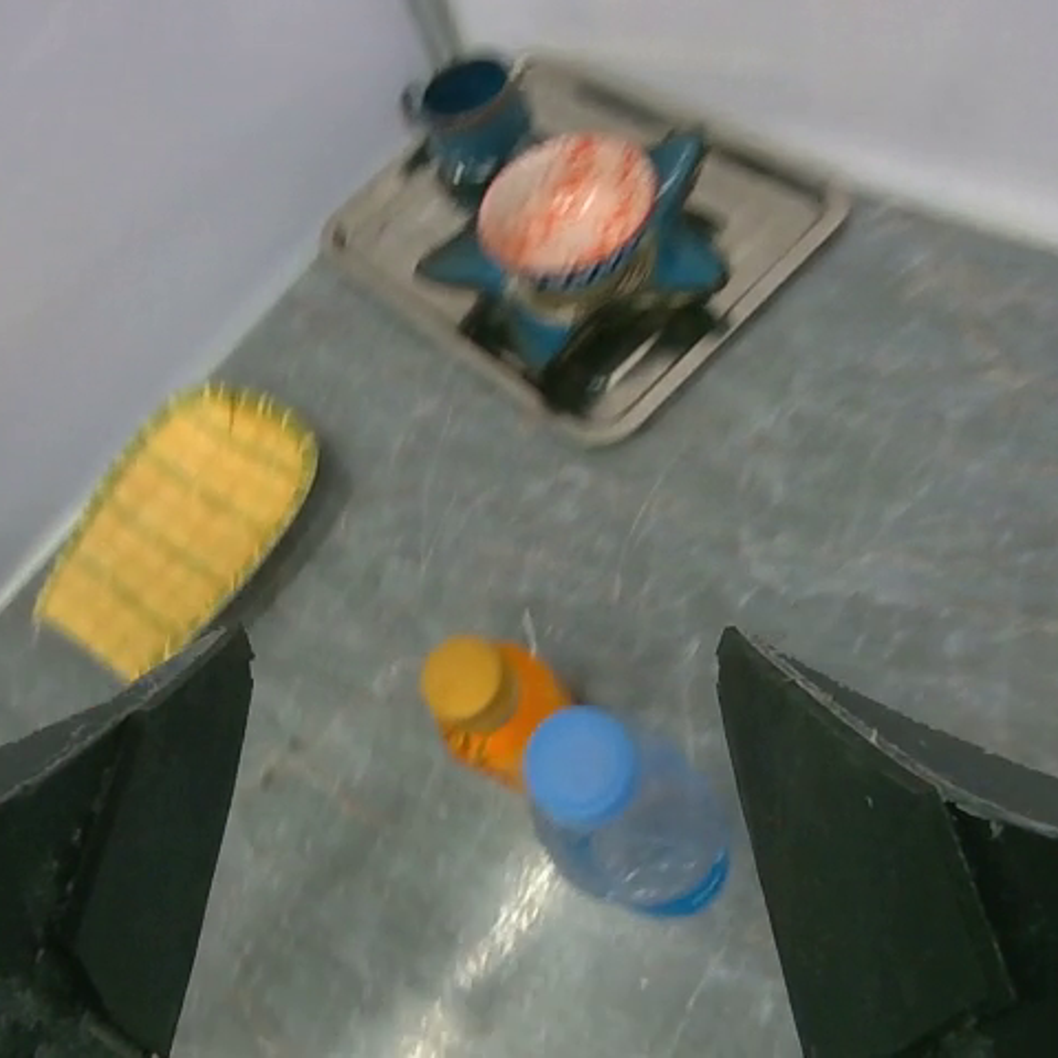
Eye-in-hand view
**Question:** Which one is deeper in the image, the bottle located at column 488, row 693 or the cap located at column 580, row 754?
**Answer:** The bottle.

